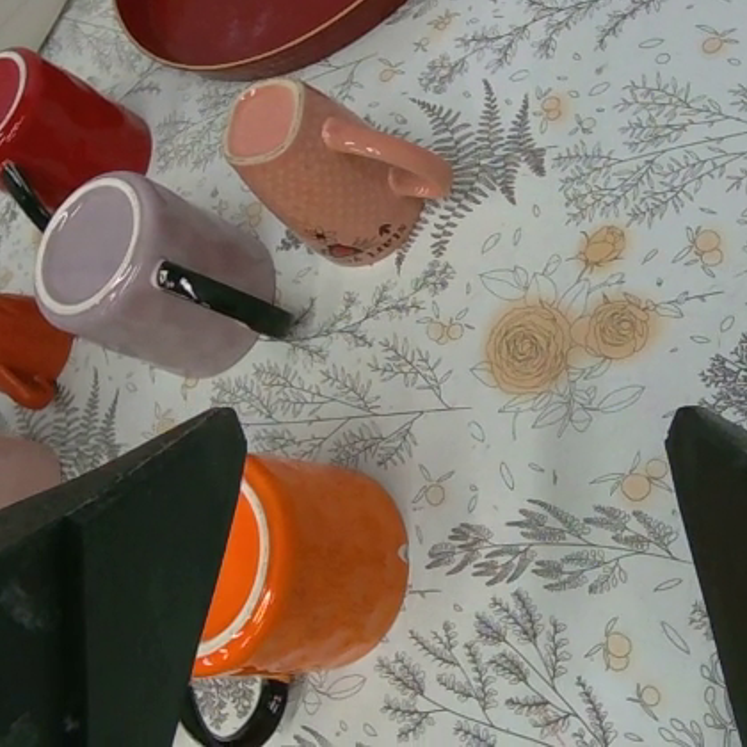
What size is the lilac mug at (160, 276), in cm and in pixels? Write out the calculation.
Real size: about 13.0 cm
Endpoints: (45, 228), (286, 329)
Size in pixels = sqrt((286 - 45)^2 + (329 - 228)^2) = 261 px
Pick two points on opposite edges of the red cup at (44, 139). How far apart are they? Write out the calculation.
Real size: about 8.0 cm
Endpoints: (7, 191), (86, 84)
Size in pixels = sqrt((86 - 7)^2 + (191 - 84)^2) = 133 px
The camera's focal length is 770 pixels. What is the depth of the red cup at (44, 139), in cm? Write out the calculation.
Distance = focal length * real size / size in pixels = 770 * 8.0 / 133 = 46.3 cm
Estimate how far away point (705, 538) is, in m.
0.131
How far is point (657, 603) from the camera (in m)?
0.290
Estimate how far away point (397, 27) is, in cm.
44.1
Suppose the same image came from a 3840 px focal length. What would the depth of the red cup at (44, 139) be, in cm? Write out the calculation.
Distance = focal length * real size / size in pixels = 3840 * 8.0 / 133 = 231.0 cm
